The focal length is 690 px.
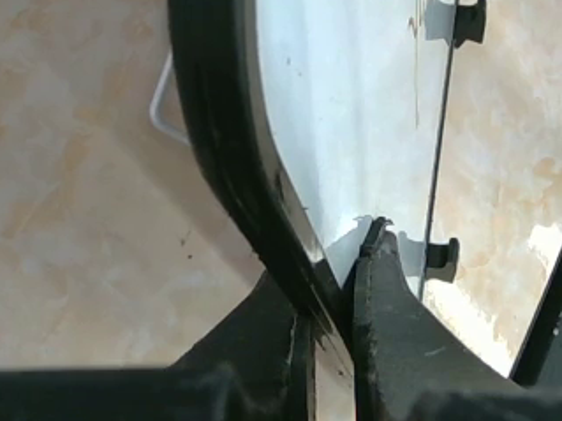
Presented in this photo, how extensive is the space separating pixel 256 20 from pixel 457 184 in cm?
33.6

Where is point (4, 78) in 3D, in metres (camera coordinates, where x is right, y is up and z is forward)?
(-0.098, 0.047, 0.247)

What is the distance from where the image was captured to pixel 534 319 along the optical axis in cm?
42.1

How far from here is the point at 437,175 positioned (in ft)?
1.248

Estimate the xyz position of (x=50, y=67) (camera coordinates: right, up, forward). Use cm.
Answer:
(-8.5, 5.3, 25.8)

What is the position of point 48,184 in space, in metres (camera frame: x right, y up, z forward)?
(-0.083, 0.010, 0.251)

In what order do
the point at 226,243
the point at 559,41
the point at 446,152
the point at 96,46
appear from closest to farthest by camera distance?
1. the point at 96,46
2. the point at 226,243
3. the point at 446,152
4. the point at 559,41

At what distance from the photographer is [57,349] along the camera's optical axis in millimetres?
245

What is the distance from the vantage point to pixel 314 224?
99mm

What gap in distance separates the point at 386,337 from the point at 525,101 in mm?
402

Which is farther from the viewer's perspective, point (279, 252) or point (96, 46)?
point (96, 46)

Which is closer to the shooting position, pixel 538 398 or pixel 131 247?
pixel 538 398

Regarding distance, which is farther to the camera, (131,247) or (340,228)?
(131,247)

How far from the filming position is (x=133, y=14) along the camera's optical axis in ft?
0.924

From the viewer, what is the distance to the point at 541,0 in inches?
19.06

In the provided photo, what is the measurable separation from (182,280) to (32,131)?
0.261ft

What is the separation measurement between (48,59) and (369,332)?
206 millimetres

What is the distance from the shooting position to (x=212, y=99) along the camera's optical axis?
2.75 inches

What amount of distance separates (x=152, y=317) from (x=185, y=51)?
0.689ft

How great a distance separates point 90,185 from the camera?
0.261 metres

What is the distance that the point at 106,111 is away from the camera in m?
0.269

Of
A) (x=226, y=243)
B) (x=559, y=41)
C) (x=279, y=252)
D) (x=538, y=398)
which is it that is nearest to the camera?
(x=538, y=398)

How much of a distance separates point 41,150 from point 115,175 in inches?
1.12
